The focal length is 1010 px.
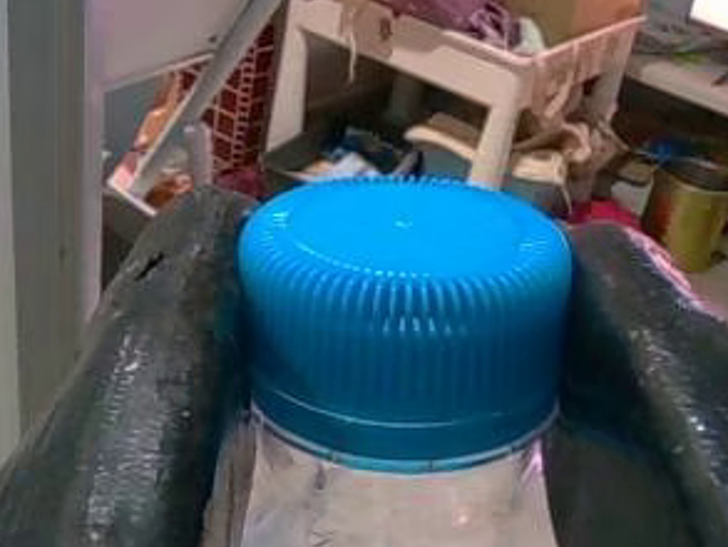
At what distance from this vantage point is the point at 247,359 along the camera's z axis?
83 mm

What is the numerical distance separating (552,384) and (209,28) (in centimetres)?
77.0

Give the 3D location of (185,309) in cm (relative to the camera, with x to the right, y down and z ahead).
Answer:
(-1.4, 0.3, 7.5)

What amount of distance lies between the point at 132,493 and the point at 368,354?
24 mm

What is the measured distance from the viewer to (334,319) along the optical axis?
0.078 meters

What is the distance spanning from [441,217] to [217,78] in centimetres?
83.7

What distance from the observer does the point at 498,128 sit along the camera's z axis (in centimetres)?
155.1

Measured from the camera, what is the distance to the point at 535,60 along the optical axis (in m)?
1.508

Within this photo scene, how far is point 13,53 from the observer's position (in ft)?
1.312

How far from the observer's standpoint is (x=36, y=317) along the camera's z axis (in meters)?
0.468

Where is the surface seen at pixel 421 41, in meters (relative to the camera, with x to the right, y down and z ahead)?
(0.089, -0.367, 1.557)

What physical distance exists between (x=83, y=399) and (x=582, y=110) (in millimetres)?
1839

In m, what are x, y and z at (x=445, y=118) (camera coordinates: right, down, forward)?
(0.136, -0.263, 1.675)

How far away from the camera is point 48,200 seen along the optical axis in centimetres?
43.4

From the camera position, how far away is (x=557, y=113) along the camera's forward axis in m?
1.630

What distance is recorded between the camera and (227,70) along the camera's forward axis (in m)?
0.890
